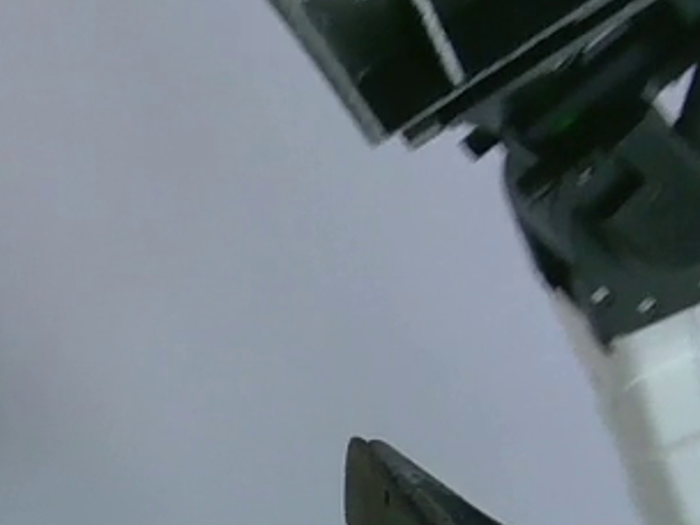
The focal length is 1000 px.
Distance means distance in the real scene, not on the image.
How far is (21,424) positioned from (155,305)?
0.14 m

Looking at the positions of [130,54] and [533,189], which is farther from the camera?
[130,54]

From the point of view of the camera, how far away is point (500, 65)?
10.04 inches

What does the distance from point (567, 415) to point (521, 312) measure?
0.293 ft

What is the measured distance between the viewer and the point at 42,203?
0.69m

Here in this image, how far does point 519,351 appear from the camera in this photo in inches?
30.29

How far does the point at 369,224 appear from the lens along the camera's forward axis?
734 millimetres

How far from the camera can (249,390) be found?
74.3 centimetres

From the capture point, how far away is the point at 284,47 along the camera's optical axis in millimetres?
701

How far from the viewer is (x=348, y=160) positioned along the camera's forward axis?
723 millimetres

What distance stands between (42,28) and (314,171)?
0.21m

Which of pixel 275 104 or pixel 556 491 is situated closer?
pixel 275 104

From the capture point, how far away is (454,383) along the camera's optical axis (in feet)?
2.51

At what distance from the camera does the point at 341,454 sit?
0.76m

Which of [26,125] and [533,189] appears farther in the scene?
[26,125]

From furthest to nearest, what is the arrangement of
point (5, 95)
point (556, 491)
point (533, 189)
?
point (556, 491) > point (5, 95) > point (533, 189)

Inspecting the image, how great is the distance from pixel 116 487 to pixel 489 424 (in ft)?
0.94

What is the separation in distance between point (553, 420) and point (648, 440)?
39.9 centimetres

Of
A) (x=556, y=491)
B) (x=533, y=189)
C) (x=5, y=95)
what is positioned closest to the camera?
(x=533, y=189)

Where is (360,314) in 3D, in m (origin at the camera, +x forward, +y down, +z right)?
(0.745, 0.038, 0.004)

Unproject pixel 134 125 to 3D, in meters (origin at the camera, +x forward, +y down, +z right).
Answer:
(0.694, -0.097, -0.152)

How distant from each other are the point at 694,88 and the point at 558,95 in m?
0.04

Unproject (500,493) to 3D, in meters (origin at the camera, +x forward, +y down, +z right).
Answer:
(0.790, 0.177, 0.110)
